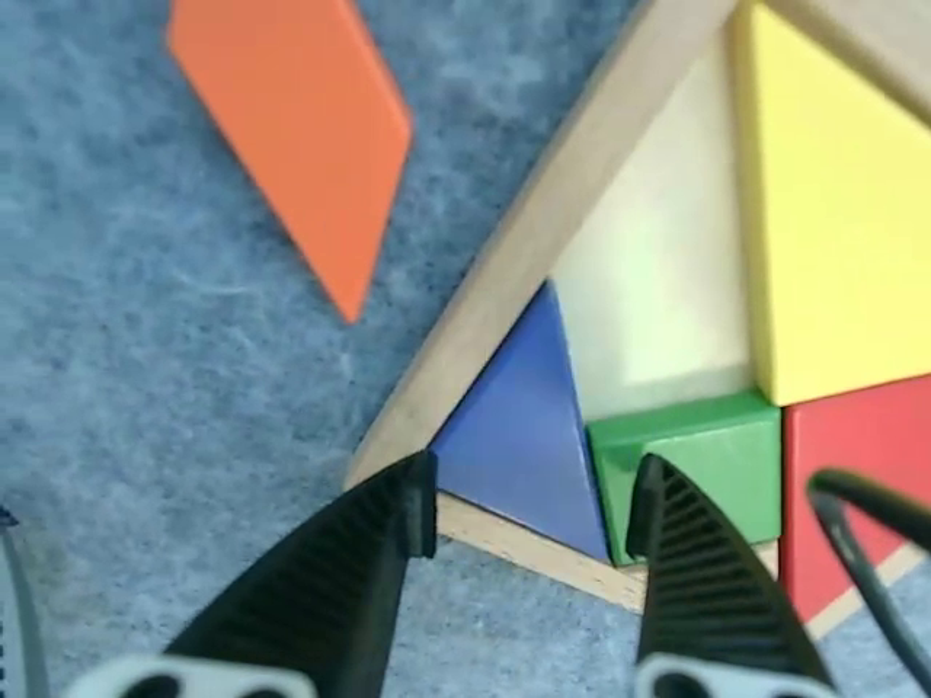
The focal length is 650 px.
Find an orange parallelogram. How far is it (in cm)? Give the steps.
Location: (291, 137)
Endpoints: (246, 171), (393, 79)
Apparent span = √((393 − 246)² + (171 − 79)²) = 173 px
Physical span ≈ 2.5 cm
Depth = focal length × physical span / apparent span = 650 × 2.5 / 173 = 9.4 cm
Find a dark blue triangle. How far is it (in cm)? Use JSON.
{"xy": [524, 420], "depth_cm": 12.0}
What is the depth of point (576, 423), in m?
0.121
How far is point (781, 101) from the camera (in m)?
0.092
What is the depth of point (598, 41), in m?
0.097
